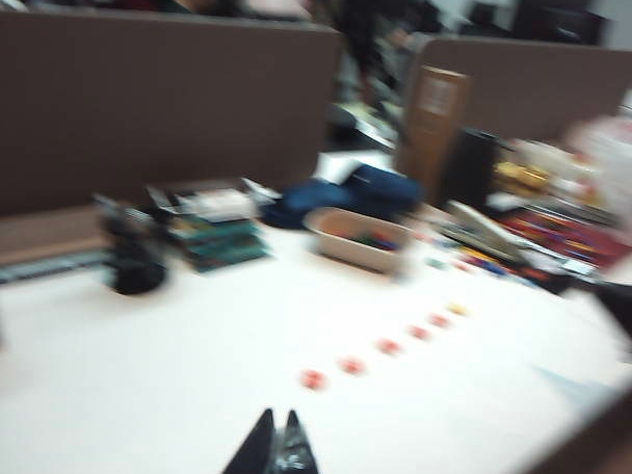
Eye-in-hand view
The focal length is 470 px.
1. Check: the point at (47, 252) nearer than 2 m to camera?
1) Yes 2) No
1
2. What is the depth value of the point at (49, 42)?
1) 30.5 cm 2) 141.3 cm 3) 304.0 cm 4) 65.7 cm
4
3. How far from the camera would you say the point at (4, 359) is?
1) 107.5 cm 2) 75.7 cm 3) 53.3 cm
3
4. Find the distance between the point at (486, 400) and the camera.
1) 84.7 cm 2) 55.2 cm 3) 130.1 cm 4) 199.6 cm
2
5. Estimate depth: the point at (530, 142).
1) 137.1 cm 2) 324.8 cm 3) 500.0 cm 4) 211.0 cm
1
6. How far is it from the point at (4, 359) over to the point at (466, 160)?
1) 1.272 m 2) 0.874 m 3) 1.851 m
2
